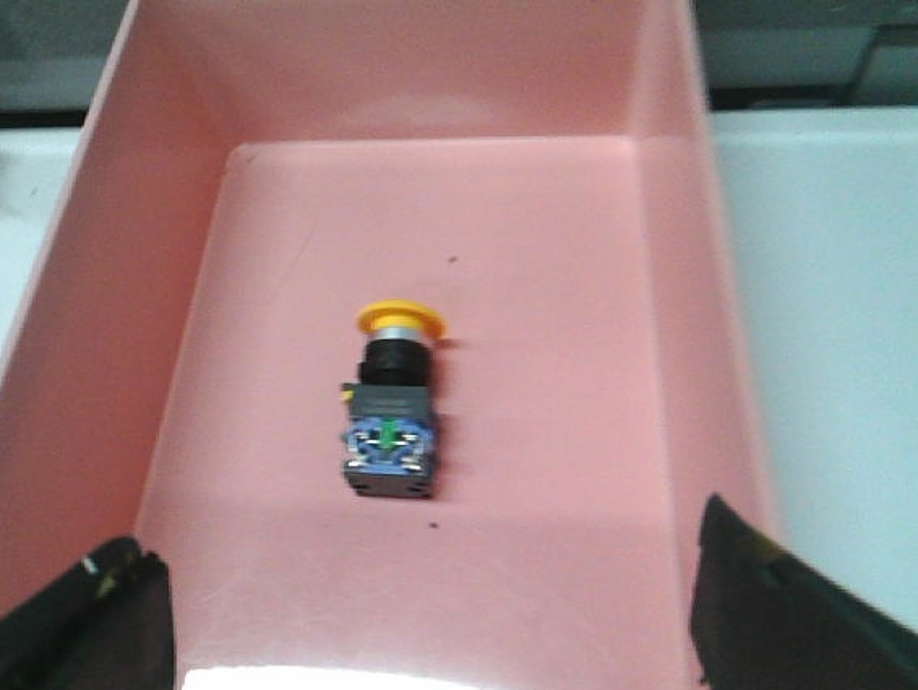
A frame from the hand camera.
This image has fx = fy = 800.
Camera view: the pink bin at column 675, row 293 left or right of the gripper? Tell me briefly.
I'd say right.
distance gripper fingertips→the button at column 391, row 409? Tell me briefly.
20.4cm in a straight line.
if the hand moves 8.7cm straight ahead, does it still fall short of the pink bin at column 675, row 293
Yes
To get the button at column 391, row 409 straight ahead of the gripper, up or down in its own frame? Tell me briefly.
Move the gripper down.
